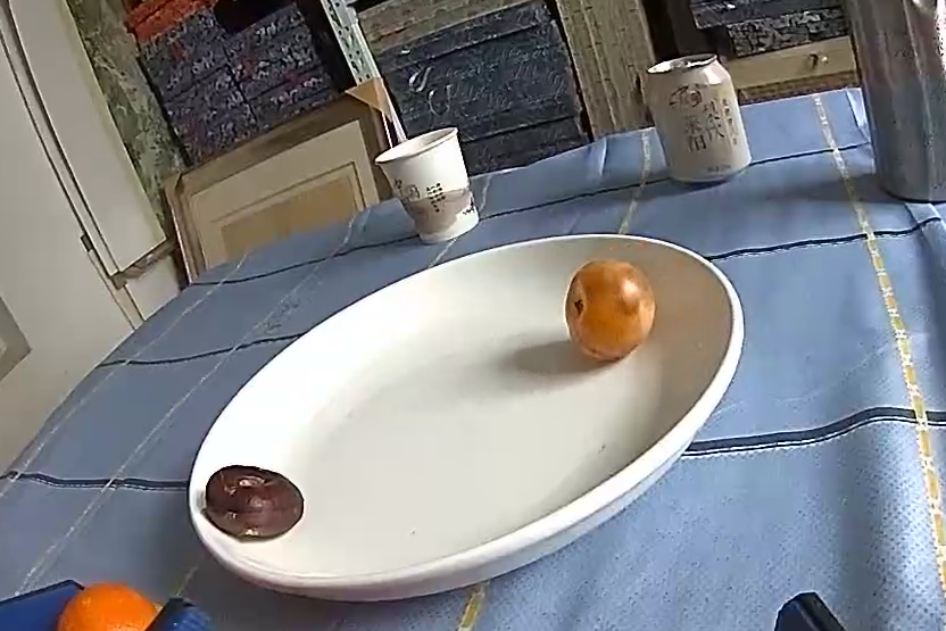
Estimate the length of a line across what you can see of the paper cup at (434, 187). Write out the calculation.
Real size ≈ 5.9 cm
Edges: (401, 202), (467, 173)
Size in pixels = √((467 - 401)² + (202 - 173)²) = 72 px
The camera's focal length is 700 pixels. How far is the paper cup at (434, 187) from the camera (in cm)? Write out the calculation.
Distance from the camera = focal length × real size / size in pixels = 700 × 5.9 / 72 = 57.4 cm
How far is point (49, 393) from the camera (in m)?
1.32
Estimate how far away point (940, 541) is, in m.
0.18
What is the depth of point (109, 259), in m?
1.47
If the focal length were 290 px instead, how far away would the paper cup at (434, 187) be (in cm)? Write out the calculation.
Distance from the camera = focal length × real size / size in pixels = 290 × 5.9 / 72 = 23.8 cm
